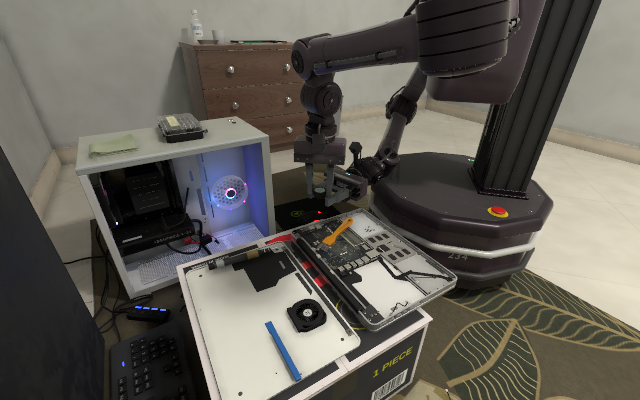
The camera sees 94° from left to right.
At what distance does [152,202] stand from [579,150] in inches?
96.93

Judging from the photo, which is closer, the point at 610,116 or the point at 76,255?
the point at 76,255

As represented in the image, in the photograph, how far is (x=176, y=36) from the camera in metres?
1.684

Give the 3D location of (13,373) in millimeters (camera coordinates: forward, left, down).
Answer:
(343, 351, 198)

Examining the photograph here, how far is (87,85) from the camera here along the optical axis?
157.7 cm

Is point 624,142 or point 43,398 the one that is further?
point 624,142

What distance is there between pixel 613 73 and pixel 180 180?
2409 mm

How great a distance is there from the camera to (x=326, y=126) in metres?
0.606

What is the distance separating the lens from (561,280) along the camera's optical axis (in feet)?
3.044

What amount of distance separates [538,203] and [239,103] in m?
1.392

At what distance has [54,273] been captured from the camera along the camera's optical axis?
1.736 feet

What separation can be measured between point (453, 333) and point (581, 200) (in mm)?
1111

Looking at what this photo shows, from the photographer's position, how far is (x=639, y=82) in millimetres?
1680

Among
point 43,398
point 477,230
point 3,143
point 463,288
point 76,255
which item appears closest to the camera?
point 43,398

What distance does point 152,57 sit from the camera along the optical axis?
166.9 cm

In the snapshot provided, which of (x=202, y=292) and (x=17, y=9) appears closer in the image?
(x=202, y=292)

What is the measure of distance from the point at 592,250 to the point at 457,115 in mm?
1884

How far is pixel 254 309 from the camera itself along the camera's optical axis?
1.824 ft

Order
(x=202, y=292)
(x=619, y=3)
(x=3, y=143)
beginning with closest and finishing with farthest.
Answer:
(x=202, y=292) < (x=3, y=143) < (x=619, y=3)

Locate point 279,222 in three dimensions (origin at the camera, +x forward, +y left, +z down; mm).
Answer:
(1180, 159, 89)

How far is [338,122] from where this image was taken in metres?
2.110

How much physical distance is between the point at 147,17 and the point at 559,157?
2503 millimetres

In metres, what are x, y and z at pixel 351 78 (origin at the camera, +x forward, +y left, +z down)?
(2.389, -0.251, -0.969)
